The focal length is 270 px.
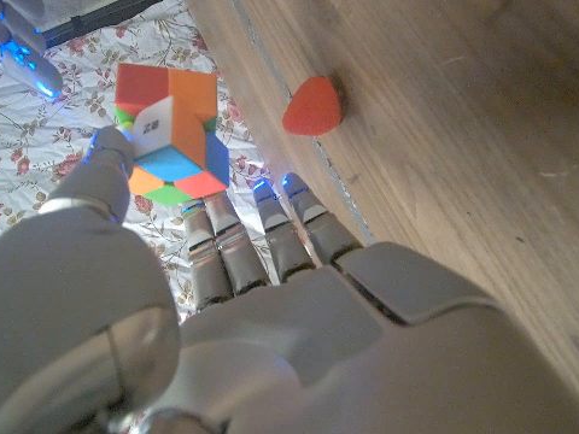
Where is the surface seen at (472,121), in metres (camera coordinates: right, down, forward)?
(0.082, -0.040, 0.139)

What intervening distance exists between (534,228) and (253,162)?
1.592 feet

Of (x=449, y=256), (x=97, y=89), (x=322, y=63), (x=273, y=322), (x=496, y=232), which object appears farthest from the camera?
(x=97, y=89)

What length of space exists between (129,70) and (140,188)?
0.05 meters

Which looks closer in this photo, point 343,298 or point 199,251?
point 343,298

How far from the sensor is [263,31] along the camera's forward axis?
0.979 feet

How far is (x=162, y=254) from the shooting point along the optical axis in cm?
50.5

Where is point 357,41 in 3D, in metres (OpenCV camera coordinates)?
(0.041, -0.101, 0.181)

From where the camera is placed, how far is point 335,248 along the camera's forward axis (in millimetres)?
105

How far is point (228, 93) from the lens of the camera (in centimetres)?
59.8

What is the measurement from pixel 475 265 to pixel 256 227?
1.327ft

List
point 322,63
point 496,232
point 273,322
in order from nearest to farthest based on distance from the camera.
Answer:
point 273,322
point 496,232
point 322,63

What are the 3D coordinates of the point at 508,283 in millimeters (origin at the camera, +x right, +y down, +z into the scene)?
(112, 33, 160)

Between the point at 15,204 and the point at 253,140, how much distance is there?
1.706 feet

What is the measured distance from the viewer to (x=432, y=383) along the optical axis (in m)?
0.05

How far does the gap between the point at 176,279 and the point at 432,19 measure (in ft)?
1.61

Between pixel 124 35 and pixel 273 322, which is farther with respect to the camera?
pixel 124 35

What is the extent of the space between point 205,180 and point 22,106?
758mm

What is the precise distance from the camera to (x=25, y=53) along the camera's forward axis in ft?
0.34

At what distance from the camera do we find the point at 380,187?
228 millimetres

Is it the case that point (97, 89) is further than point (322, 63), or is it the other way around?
point (97, 89)

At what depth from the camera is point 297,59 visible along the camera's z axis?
260 mm

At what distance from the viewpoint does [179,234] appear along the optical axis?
52.1cm
